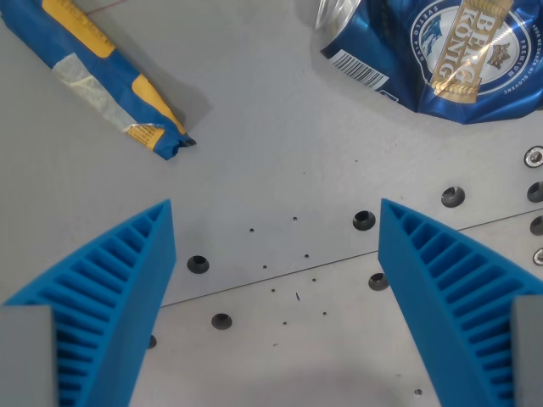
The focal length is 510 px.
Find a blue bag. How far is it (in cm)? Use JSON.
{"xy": [111, 76], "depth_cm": 33.5}
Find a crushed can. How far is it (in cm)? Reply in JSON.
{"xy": [450, 55], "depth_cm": 32.6}
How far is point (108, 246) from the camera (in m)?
0.12
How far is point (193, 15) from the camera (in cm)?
34.3
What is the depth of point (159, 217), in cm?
13.9
